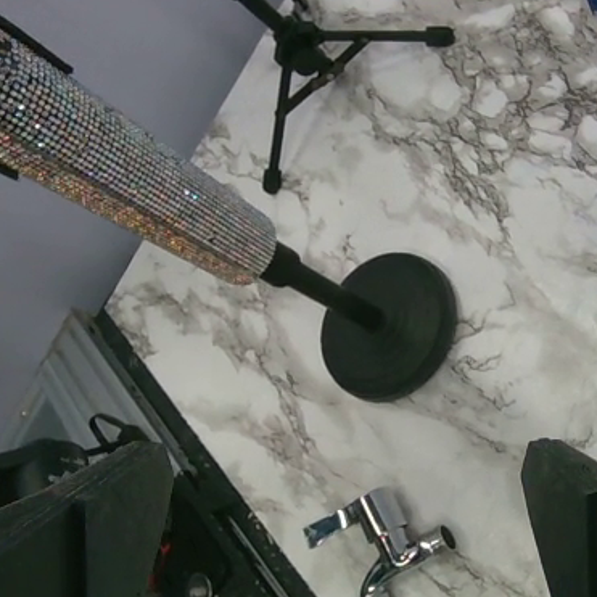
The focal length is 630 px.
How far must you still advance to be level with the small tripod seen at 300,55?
16.9 in
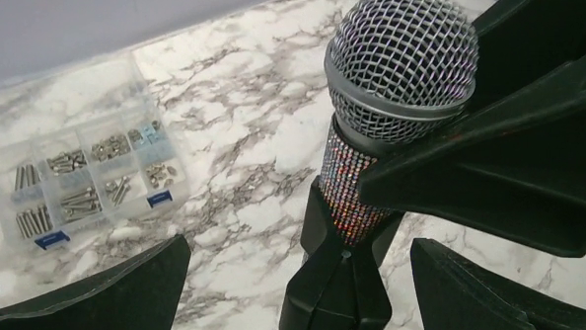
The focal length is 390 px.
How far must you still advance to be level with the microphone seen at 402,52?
0.8 in
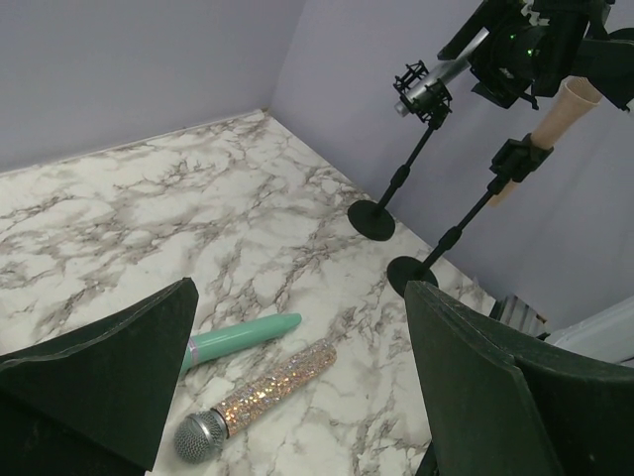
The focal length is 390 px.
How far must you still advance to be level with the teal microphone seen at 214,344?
5.2 in
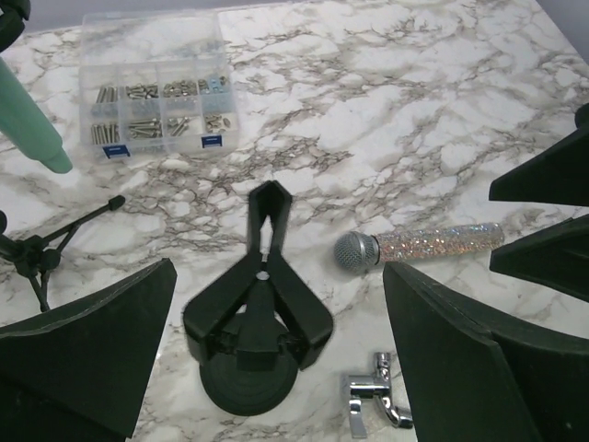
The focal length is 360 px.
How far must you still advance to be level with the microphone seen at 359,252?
6.5 in
